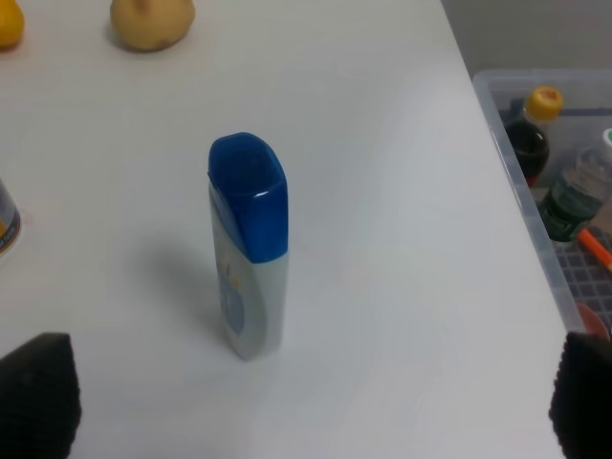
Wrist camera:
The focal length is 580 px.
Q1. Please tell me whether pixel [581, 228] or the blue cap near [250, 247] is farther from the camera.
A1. pixel [581, 228]

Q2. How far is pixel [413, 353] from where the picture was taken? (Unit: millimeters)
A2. 407mm

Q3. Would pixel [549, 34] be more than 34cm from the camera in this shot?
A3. yes

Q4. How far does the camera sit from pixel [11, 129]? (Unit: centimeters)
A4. 50cm

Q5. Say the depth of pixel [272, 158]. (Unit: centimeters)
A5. 28cm

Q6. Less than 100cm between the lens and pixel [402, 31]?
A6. yes

